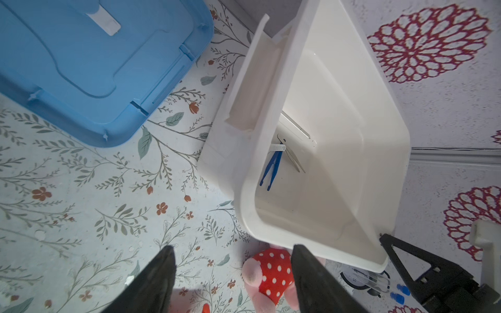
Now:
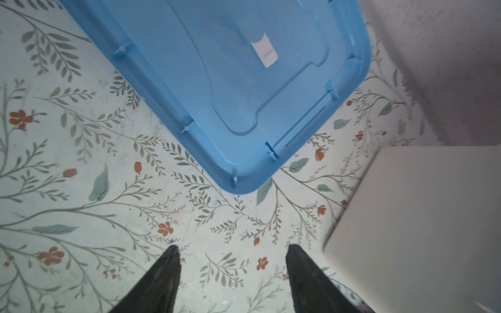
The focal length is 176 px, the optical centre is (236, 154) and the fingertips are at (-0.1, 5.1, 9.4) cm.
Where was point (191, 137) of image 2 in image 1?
[44, 105]
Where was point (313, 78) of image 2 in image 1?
[164, 42]
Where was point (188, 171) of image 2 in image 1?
[53, 137]
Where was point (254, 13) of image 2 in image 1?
out of view
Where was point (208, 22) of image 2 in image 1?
out of view
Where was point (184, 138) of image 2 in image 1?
[34, 106]
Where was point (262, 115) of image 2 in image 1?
[120, 78]
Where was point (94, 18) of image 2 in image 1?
out of view
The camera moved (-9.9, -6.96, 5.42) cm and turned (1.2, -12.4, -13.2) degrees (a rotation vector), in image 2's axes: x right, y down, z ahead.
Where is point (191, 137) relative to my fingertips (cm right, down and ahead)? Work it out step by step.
In image 1: (44, 105)
Lens distortion: small
With the camera's turn undone = (44, 105) rotated by (-1.2, 12.4, 13.2) degrees = (125, 86)
Disparity in x = 125 - 191 = -66 px
Pixels from centre = 125 - 236 = -111 px
Depth = (focal length * move right - pixels from centre * move ahead) / disparity = (176 * (-9.9) - (-111) * 5.42) / (-66) = (-1742.4 - (-601.62)) / (-66) = -1140.78 / (-66) = 17.3 cm
Right of the camera = (x - centre x) * depth / focal length = (191 - 236) * 17.3 / 176 = -4.4 cm
Down from the camera = (y - centre y) * depth / focal length = (137 - 154) * 17.3 / 176 = -1.7 cm
From the fingertips = (right, down, depth) - fingertips = (-4.4, -1.7, 17.3) - (-0.1, 5.1, 9.4) = (-4.3, -6.8, 7.9) cm
Would closing now pinch that exact spot? no
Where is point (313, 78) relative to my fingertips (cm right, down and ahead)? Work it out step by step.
In image 1: (164, 42)
Lens distortion: small
With the camera's turn undone = (164, 42) rotated by (-1.2, 12.4, 13.2) degrees = (231, 44)
Disparity in x = 231 - 313 = -82 px
Pixels from centre = 231 - 236 = -5 px
Depth = (focal length * move right - pixels from centre * move ahead) / disparity = (176 * (-9.9) - (-5) * 5.42) / (-82) = (-1742.4 - (-27.1)) / (-82) = -1715.3 / (-82) = 20.9 cm
Right of the camera ~ 9.2 cm
Down from the camera ~ -8.6 cm
From the fingertips = (right, down, depth) - fingertips = (9.2, -8.6, 20.9) - (-0.1, 5.1, 9.4) = (9.3, -13.7, 11.5) cm
Would closing now pinch that exact spot? no
